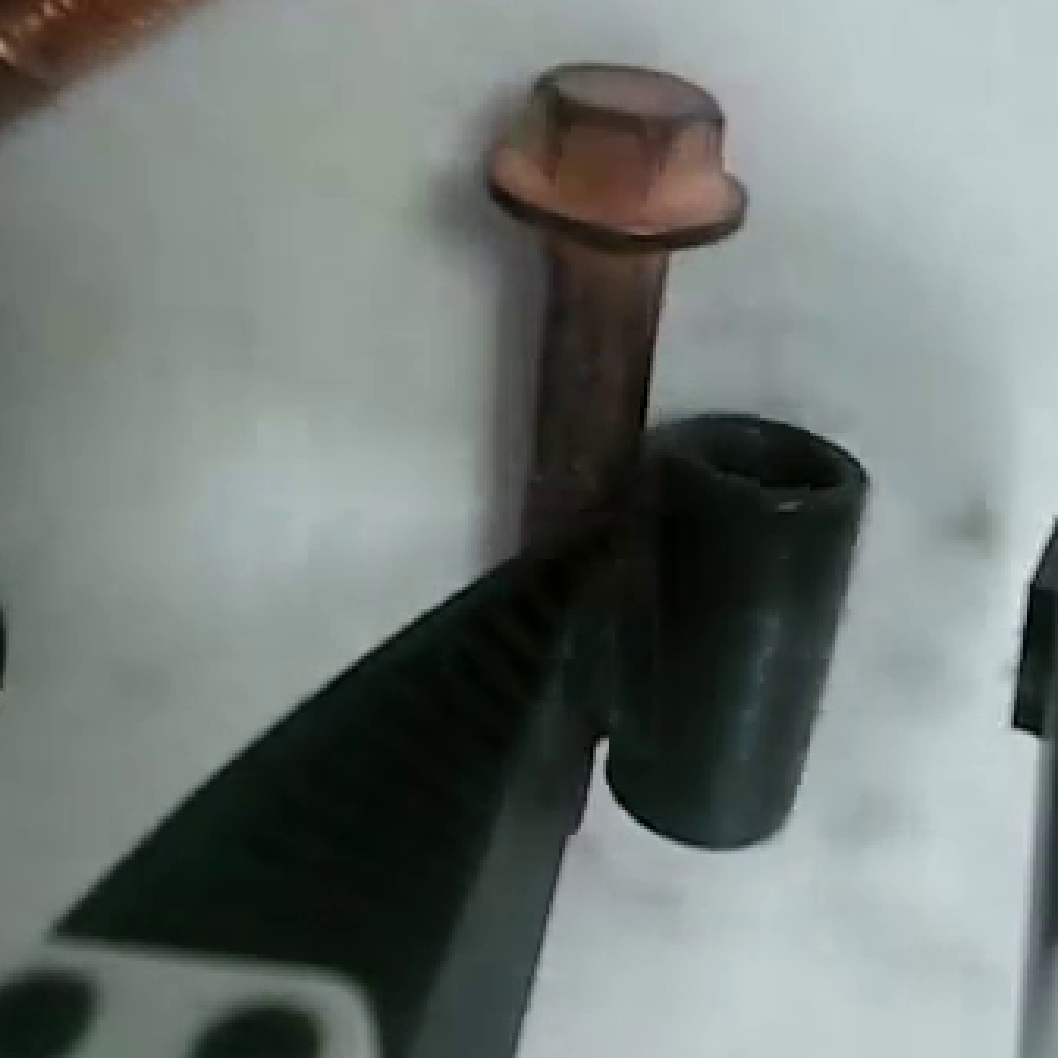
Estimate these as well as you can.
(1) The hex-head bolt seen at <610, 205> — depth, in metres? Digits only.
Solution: 0.121
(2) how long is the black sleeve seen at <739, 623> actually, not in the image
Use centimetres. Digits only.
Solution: 4.2
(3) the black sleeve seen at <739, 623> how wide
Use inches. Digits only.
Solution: 0.7
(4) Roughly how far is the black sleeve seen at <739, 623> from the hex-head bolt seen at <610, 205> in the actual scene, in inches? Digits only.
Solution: 1.5
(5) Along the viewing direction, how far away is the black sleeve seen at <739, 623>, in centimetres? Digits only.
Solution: 12.5
